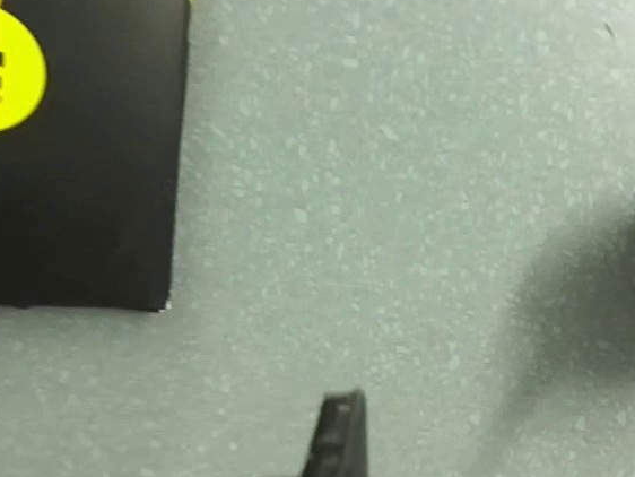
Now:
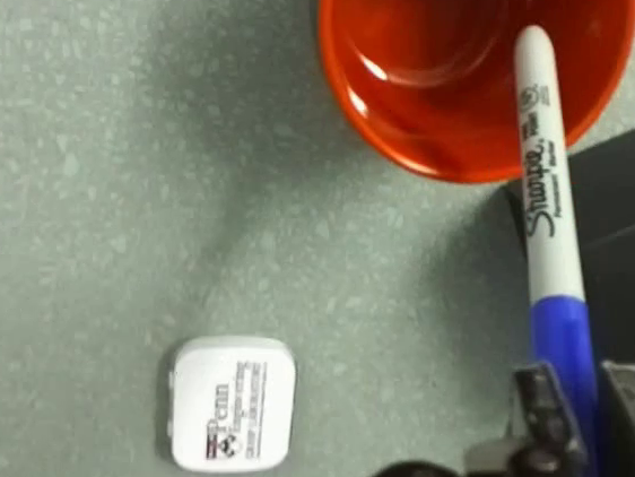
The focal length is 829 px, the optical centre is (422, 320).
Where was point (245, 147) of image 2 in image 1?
[574, 356]
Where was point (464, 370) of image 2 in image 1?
out of view
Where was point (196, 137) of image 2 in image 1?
[541, 347]
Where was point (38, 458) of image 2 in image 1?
out of view
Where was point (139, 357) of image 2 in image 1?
out of view
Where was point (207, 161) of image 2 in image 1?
[546, 364]
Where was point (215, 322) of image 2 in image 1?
out of view
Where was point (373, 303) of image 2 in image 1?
out of view
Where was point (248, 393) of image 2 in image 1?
out of view
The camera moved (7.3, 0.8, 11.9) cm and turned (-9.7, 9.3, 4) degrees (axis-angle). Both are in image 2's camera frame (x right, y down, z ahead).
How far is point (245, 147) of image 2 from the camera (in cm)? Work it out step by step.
Match in image 1: (574, 356)
Lens distortion: small
Without the rotation = (574, 356) rotated by (9.7, -9.3, -4) degrees = (435, 209)
Shift in x = 435 − 245 = 190 px
Pixels from centre = 435 − 422 = 13 px
Depth = (focal length × move right − pixels from centre × move ahead) / shift = (829 × 7.3 − 13 × 11.9) / 190 = (6051.7 − 154.7) / 190 = 5897 / 190 = 31.0 cm
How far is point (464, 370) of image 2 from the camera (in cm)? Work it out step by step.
Match in image 1: out of view, so can't triangulate
Estimated depth ≈ 37.6 cm
